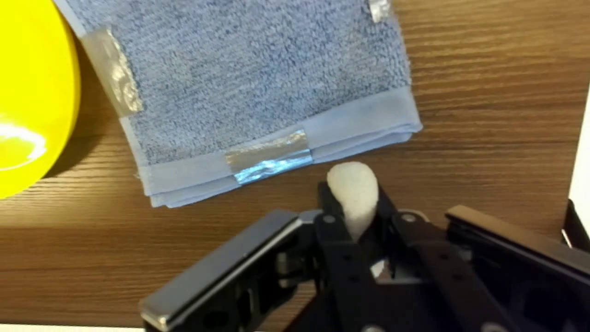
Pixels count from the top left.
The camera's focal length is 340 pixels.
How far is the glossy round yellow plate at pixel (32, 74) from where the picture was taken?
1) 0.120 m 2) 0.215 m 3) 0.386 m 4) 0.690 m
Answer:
2) 0.215 m
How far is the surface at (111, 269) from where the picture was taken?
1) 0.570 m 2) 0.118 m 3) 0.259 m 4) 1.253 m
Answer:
3) 0.259 m
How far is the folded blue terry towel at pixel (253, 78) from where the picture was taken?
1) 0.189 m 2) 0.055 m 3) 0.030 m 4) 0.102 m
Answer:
1) 0.189 m
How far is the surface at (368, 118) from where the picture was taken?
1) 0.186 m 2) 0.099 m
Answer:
1) 0.186 m
